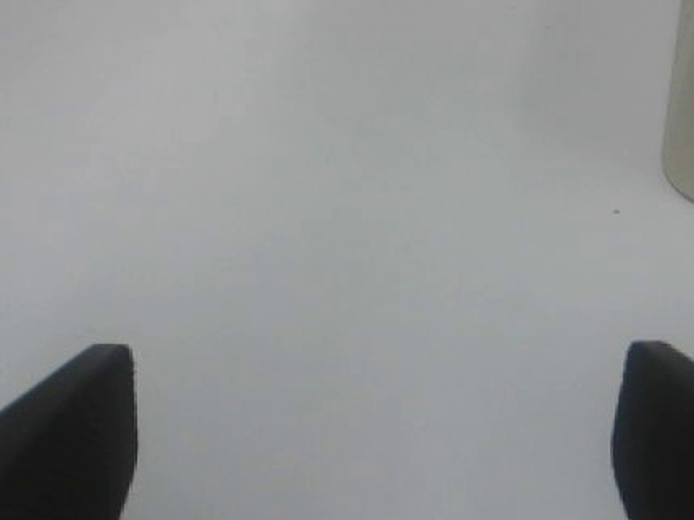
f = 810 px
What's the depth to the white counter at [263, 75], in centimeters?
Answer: Approx. 52.2 cm.
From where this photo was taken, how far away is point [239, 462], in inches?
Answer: Approx. 14.8 in.
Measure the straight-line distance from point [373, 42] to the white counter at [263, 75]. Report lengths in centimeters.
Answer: Approx. 7.9 cm.
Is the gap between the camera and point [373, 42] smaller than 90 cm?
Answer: Yep.
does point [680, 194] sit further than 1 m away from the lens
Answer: Nope.
